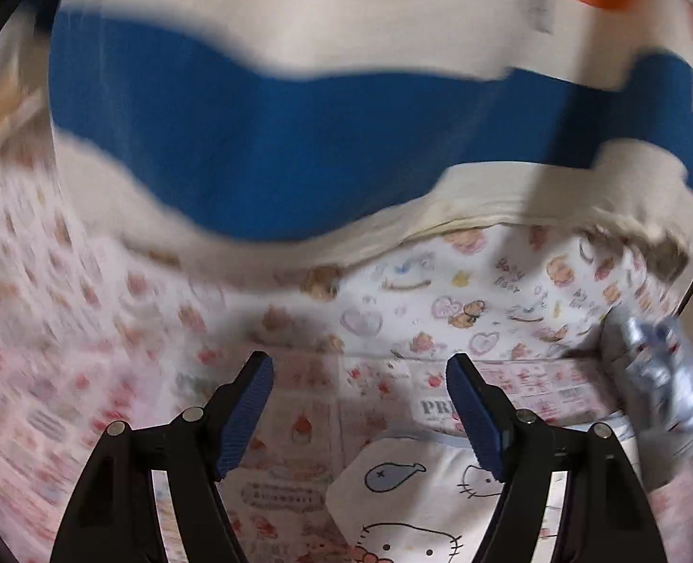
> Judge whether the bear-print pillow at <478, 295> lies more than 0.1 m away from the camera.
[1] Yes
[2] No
[1] Yes
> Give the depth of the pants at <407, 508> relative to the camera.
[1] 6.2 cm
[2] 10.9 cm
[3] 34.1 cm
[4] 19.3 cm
[2] 10.9 cm
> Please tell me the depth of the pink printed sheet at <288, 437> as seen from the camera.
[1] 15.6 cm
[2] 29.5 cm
[1] 15.6 cm
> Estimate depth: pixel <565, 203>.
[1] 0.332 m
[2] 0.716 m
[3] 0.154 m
[3] 0.154 m
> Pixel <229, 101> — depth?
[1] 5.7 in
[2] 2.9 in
[2] 2.9 in
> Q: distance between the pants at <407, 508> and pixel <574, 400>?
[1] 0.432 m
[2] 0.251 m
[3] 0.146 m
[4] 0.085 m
[2] 0.251 m
